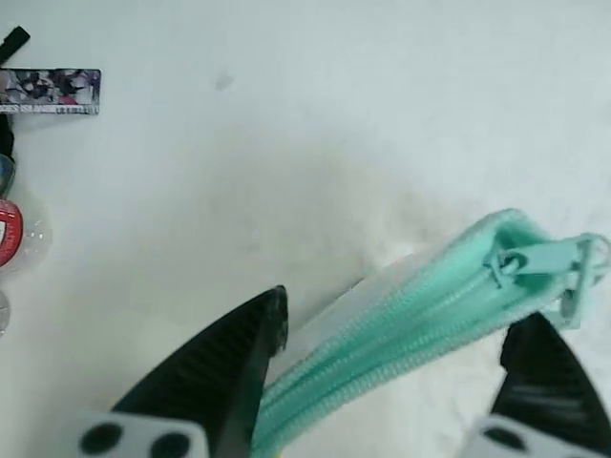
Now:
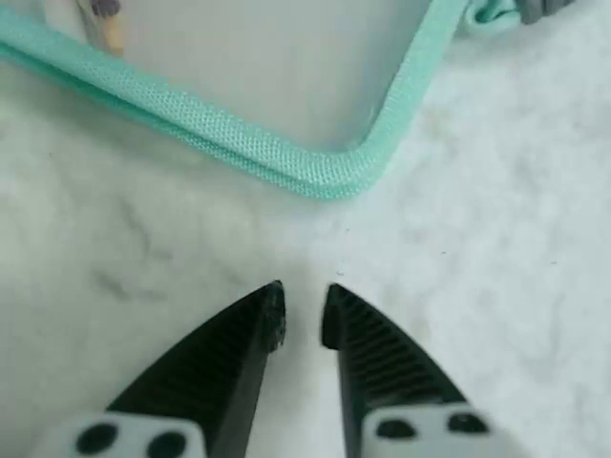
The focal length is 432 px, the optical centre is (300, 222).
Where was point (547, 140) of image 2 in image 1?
out of view
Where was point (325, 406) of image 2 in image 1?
out of view
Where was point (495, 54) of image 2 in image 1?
out of view
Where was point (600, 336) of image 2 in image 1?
out of view
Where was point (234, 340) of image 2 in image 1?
on the gripper
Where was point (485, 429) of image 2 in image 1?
on the gripper
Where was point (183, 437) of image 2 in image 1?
on the gripper
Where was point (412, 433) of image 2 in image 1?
on the gripper
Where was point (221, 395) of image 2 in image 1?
on the gripper
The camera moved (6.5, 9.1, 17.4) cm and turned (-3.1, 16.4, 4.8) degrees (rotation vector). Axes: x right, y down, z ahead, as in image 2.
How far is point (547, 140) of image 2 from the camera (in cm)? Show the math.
Same point in image 1: out of view, so can't triangulate
Estimated depth ≈ 16.1 cm
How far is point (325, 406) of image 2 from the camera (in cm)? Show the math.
Same point in image 1: out of view, so can't triangulate
Estimated depth ≈ 14.7 cm
